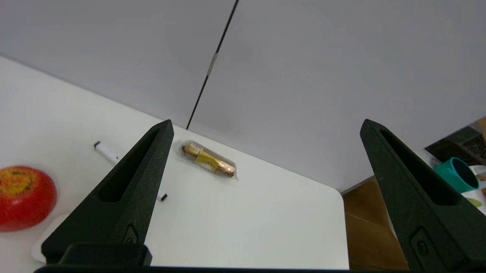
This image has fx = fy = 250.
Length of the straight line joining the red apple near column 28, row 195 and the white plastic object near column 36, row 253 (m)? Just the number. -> 0.086
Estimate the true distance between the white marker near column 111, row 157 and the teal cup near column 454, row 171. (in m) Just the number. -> 0.967
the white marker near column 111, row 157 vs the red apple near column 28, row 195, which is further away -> white marker
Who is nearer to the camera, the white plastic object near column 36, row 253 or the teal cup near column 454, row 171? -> white plastic object
